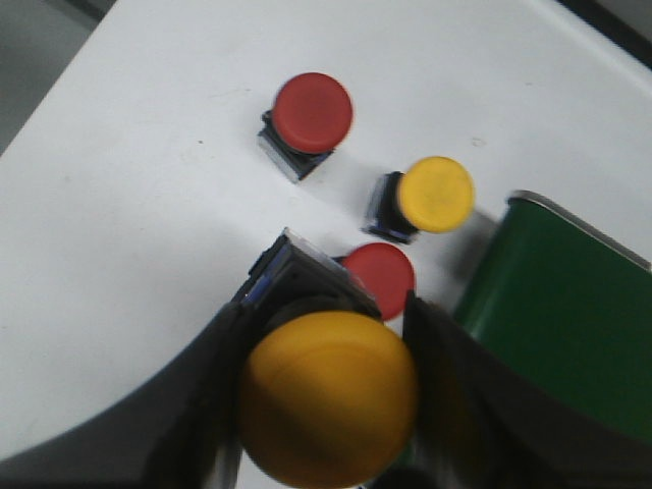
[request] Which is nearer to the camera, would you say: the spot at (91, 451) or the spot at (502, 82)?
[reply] spot at (91, 451)
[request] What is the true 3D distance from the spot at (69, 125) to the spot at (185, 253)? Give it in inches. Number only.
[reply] 4
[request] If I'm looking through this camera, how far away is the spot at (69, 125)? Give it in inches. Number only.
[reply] 11
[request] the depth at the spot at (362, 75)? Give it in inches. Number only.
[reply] 12
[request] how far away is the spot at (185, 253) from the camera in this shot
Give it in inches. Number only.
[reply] 11
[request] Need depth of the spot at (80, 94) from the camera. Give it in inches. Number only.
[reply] 11
